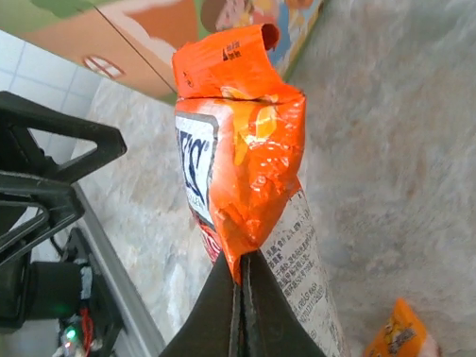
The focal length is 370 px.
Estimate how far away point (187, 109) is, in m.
0.109
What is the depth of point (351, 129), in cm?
22.8
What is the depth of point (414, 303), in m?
0.175
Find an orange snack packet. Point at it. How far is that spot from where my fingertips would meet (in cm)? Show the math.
Where the fingertips would meet: at (241, 266), depth ≈ 9.5 cm
Orange snack packet: at (239, 115), depth ≈ 8.8 cm
Ahead = object depth - fingertip depth = 8.8 - 9.5 = -0.7 cm
Right of the fingertips ≈ -0.1 cm
Down from the fingertips ≈ -3.8 cm
Distance = √(ahead² + right² + down²) = √((-0.7)² + (-0.1)² + (-3.8)²) = 3.9 cm
